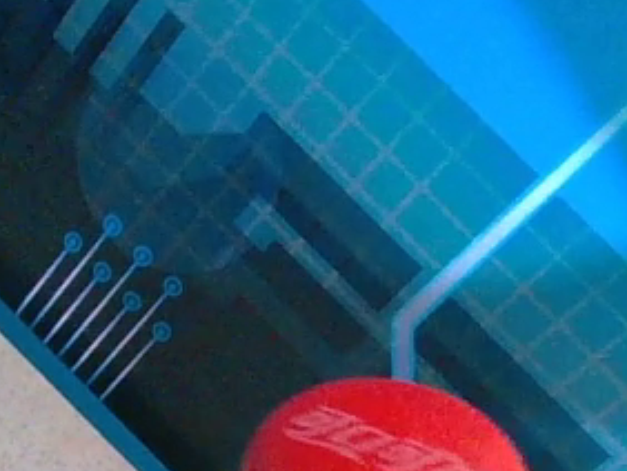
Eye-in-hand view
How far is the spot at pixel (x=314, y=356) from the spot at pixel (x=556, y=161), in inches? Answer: I get 9.6 inches.
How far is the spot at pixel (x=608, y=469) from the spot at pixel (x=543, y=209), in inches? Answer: I get 8.2 inches.
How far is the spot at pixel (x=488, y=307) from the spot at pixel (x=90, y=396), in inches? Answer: I get 14.4 inches.
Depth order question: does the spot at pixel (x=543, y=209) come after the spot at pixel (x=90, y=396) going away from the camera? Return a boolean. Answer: false
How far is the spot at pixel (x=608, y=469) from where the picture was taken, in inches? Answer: I'd say 25.7 inches.
